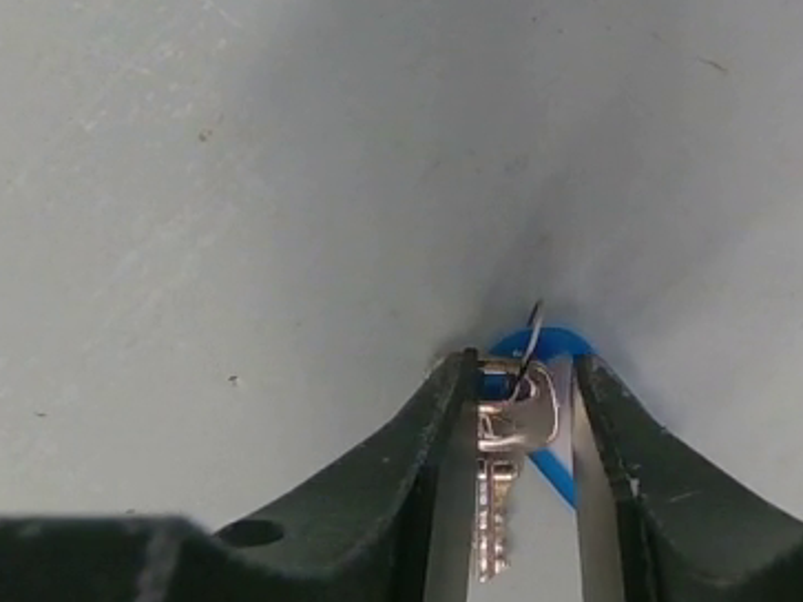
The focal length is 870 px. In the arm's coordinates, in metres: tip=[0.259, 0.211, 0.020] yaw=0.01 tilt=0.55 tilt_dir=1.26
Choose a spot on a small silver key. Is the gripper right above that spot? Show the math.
Small silver key: at (501, 476)
Spot straight below the gripper: (517, 355)
Error right in the picture ≈ -0.003 m
Error up in the picture ≈ -0.026 m
Picture right, in the arm's axes = (cos(yaw), sin(yaw)) = (cos(0.01), sin(0.01)) = (1.000, 0.010)
Picture up, in the arm's axes = (-sin(yaw), cos(yaw)) = (-0.010, 1.000)
Move = error right * picture right + error up * picture up = -0.003 * (1.000, 0.010) + (-0.026) * (-0.010, 1.000) = (-0.003, -0.026) m
Target = tip + move = (0.259, 0.211) + (-0.003, -0.026) = (0.256, 0.185) m
Distance to move = sqrt((-0.003)^2 + (-0.026)^2) = 0.026 m
Lined up (within 0.02 m)? 0.026 >= 0.02, so no
